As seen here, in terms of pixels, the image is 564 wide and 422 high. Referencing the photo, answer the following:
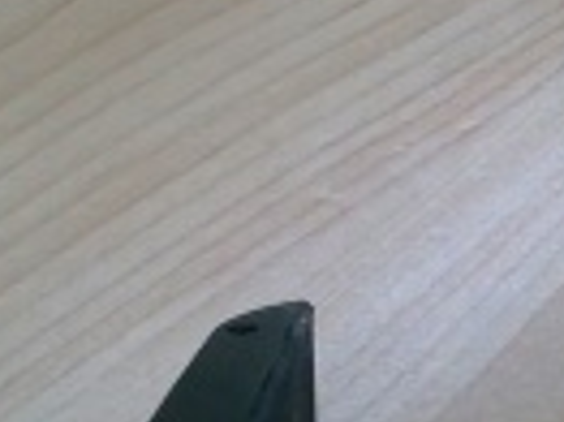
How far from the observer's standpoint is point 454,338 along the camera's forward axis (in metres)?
0.148

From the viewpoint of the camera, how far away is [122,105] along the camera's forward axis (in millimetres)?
184

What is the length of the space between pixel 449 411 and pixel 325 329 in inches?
0.97

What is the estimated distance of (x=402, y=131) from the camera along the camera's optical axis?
6.86 inches

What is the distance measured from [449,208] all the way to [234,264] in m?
0.038

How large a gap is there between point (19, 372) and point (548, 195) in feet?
0.304

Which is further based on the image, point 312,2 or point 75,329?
point 312,2

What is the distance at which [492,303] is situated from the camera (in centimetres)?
15.1

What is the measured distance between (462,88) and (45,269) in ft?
0.269

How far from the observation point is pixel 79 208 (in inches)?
6.73

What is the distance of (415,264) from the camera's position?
6.18 inches

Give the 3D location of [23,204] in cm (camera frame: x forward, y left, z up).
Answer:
(17.3, 4.4, 0.0)

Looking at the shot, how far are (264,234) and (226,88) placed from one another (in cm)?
3.5

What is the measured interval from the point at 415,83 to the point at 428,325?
53 mm

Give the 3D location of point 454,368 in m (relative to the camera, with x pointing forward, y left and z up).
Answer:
(0.144, -0.027, -0.025)

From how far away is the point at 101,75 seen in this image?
0.623 feet

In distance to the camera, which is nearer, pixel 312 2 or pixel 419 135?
pixel 419 135

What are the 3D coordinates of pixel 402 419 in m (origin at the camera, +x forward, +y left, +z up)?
(0.140, -0.018, -0.032)

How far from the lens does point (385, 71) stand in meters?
0.184

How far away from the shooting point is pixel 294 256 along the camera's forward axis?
0.160 metres
